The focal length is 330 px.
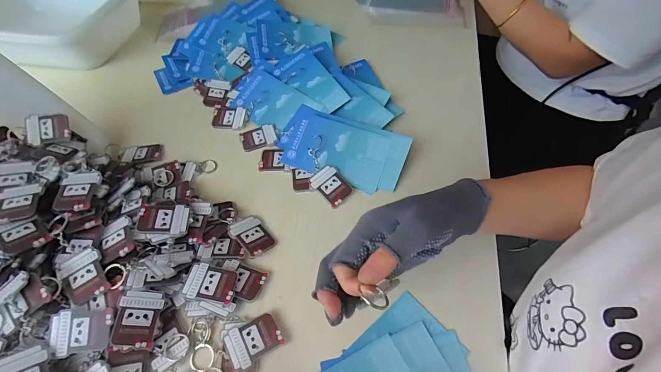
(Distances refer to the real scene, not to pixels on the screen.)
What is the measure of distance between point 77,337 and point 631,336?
44.2 cm

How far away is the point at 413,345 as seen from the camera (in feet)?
1.052

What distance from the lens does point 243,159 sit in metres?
0.480

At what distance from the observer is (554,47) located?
57.7 centimetres

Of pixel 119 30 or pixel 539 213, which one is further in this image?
pixel 119 30

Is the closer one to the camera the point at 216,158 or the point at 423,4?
the point at 216,158

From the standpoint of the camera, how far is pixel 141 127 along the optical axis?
54.7 centimetres

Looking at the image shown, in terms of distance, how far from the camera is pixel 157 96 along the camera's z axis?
22.88 inches

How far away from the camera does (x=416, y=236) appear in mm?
248

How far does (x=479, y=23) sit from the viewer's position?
0.657 meters

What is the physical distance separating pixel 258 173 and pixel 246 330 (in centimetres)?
20.8

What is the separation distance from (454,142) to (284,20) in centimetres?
39.1

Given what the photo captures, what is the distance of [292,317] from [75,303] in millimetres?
213

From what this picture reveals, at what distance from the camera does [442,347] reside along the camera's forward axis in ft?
1.049

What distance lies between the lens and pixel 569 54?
57.5 centimetres

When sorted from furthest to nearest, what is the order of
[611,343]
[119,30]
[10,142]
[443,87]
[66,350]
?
[119,30] → [443,87] → [10,142] → [66,350] → [611,343]

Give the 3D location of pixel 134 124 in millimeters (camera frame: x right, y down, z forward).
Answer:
(-325, -102, 552)

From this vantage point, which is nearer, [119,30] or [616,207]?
[616,207]

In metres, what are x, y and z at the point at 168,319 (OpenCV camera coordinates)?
(-0.170, 0.139, 0.348)

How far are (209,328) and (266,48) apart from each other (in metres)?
0.461

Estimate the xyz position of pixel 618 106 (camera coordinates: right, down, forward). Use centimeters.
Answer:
(58.5, -16.1, 67.8)

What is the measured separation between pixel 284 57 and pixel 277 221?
317 mm

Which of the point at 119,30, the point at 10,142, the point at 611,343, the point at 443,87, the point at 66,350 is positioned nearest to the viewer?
the point at 611,343
